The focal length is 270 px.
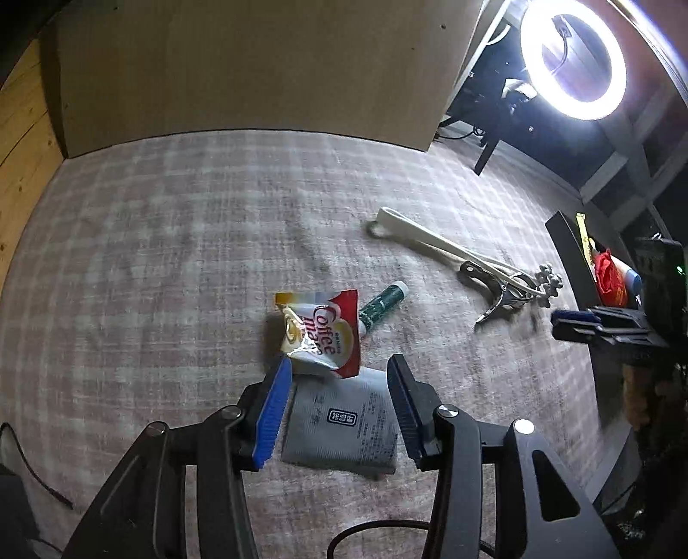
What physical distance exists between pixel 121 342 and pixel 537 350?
0.394 meters

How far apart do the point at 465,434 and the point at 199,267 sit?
193 mm

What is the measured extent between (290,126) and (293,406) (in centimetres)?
31.2

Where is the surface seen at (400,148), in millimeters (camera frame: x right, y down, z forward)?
(87, -208, 338)

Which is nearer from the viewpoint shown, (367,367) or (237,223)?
(367,367)

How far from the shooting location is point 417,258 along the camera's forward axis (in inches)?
9.52

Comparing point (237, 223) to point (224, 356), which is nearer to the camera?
point (224, 356)

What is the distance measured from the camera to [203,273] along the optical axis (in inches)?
6.98

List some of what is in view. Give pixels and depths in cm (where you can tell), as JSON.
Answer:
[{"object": "coffee creamer sachet", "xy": [320, 331], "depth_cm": 15.7}, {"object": "grey packet", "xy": [344, 426], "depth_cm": 15.1}, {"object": "black container", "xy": [572, 254]}, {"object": "checked carpet", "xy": [172, 257], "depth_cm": 17.5}, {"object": "green tube", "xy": [381, 305], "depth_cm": 18.9}]

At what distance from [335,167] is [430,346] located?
21.2cm

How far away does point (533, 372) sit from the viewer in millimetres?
222

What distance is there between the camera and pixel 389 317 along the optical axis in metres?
0.203

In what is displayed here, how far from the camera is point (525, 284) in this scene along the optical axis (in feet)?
0.849

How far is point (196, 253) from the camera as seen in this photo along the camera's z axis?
0.599 ft

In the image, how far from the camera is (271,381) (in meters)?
0.093

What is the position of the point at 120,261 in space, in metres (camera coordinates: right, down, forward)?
(-0.179, -0.025, 0.159)

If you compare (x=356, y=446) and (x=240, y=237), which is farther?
(x=240, y=237)

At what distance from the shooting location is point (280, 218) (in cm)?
21.9
